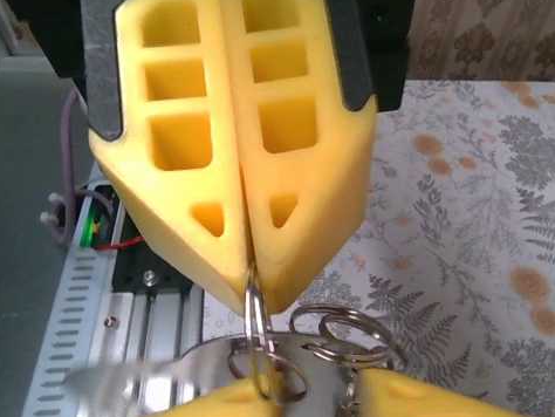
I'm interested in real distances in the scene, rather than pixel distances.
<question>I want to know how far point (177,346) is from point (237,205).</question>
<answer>Approximately 35.0 centimeters</answer>
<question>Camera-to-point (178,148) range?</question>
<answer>Approximately 8.6 centimeters</answer>
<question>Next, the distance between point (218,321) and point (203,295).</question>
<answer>Approximately 3.3 centimeters</answer>
